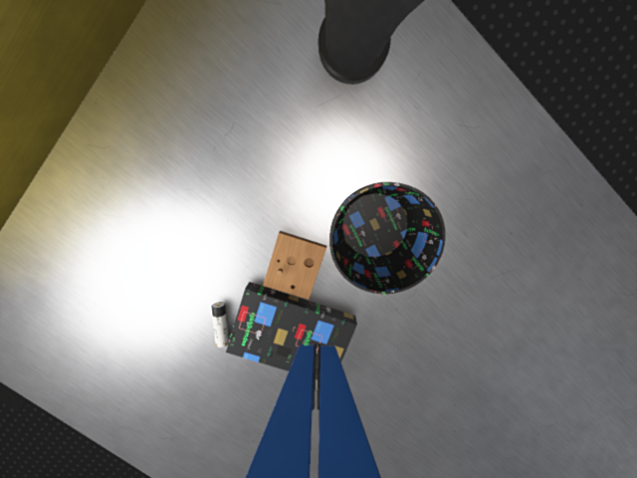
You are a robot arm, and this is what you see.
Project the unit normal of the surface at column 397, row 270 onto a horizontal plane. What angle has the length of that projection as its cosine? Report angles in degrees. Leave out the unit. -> 12
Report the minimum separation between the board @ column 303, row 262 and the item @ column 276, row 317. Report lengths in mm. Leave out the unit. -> 7
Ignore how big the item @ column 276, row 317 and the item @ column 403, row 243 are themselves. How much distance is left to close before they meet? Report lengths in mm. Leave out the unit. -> 85
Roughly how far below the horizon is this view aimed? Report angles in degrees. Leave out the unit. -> 75
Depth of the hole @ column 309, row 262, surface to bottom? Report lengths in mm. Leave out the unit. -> 8
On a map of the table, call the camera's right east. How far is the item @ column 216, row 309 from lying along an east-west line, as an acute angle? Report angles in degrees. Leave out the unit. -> 89
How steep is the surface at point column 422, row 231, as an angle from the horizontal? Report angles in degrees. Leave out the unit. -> 75
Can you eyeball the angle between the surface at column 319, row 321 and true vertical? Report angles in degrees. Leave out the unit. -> 90
